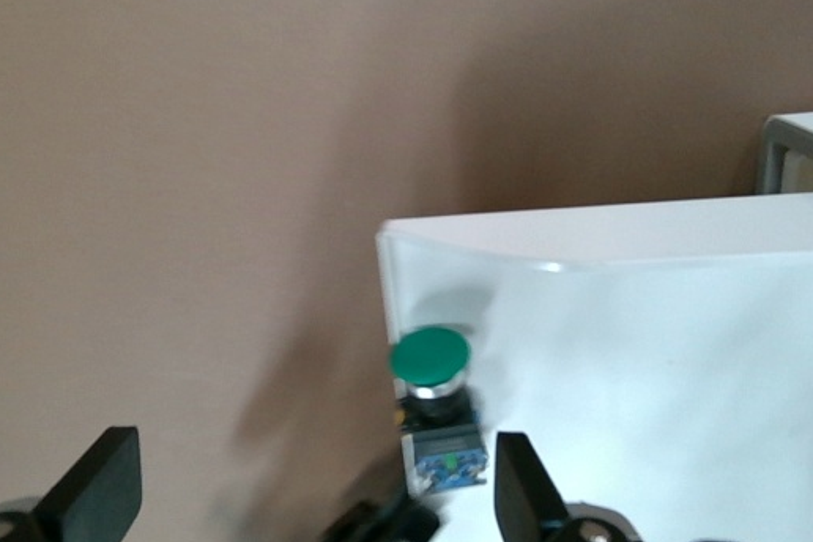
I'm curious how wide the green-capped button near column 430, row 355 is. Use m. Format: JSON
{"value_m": 0.036}
